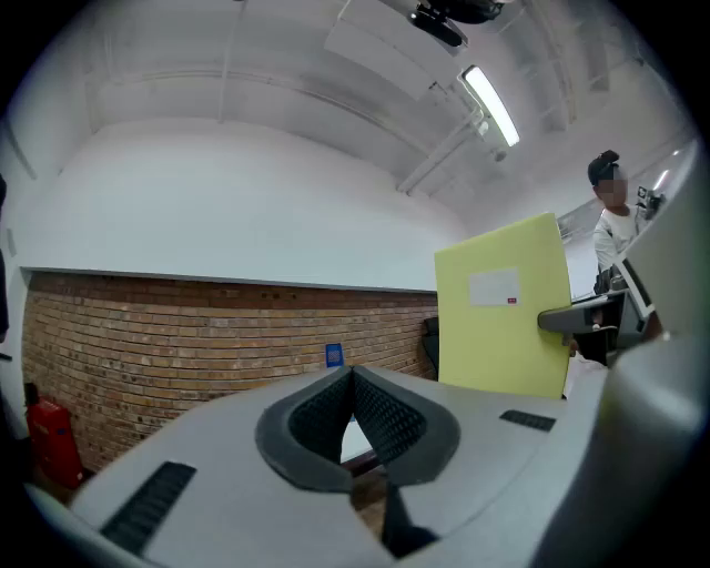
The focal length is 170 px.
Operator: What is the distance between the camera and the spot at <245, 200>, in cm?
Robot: roughly 93.0 cm
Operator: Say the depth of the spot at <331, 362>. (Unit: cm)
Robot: roughly 80.5 cm
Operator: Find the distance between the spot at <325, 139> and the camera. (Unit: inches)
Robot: roughly 58.9 in
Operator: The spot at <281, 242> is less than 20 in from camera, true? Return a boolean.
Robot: false
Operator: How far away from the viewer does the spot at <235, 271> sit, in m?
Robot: roughly 0.799 m
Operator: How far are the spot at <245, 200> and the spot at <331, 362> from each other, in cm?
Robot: roughly 113.6 cm
